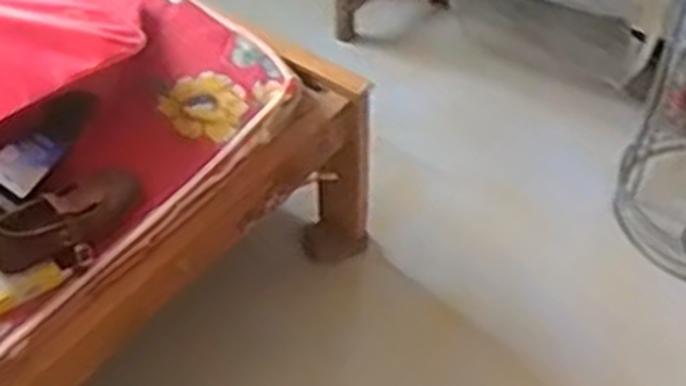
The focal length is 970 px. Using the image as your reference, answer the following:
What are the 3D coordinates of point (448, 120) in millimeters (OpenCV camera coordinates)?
(192, -134, 1825)

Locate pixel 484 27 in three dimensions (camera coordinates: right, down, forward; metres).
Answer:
(0.299, -0.355, 2.111)

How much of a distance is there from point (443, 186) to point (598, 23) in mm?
486

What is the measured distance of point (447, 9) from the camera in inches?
84.71

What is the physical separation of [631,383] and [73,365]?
0.959m

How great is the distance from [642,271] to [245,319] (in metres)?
0.684

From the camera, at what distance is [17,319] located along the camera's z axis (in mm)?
1182

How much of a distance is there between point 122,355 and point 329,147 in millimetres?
445

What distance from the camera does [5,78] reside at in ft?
4.266

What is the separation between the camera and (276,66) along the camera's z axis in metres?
1.526

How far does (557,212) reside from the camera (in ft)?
5.913

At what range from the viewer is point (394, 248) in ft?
5.870

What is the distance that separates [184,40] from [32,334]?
56.3 centimetres

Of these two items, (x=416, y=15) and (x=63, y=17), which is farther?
(x=416, y=15)

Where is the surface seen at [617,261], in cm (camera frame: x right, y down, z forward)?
(46.9, 11.6, 176.5)

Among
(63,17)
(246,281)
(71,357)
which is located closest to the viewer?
(71,357)

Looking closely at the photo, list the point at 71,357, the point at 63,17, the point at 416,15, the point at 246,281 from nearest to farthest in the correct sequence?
the point at 71,357
the point at 63,17
the point at 246,281
the point at 416,15

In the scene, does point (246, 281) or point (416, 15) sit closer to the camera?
point (246, 281)

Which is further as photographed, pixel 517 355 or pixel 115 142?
pixel 517 355

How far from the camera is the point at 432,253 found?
1796 mm

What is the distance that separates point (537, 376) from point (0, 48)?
1041 mm

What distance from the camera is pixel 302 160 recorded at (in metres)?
1.457

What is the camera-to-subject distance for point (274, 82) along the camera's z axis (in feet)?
4.909
